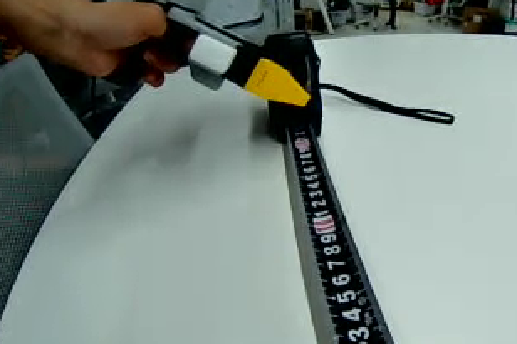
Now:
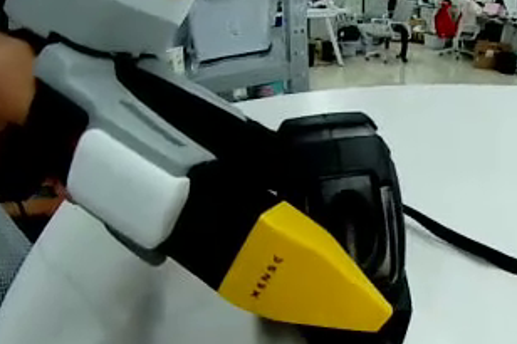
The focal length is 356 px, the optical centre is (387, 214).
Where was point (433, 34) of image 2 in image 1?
[423, 1]
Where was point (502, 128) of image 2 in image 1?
[427, 57]
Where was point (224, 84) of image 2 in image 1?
hidden
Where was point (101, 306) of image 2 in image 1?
[157, 148]
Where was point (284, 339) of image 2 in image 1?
[262, 142]
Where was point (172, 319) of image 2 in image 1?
[201, 144]
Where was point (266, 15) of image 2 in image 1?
out of view
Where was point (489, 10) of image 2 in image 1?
out of view
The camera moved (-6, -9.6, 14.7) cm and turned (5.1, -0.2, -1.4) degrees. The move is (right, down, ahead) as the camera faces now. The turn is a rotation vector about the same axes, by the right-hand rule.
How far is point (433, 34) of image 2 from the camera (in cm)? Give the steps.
Match in image 1: (423, 1)
Lens distortion: too large to triangulate
Depth ≈ 483.3 cm
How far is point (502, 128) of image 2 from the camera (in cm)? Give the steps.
Match in image 1: (427, 57)
Lens distortion: too large to triangulate
Depth ≈ 37.2 cm
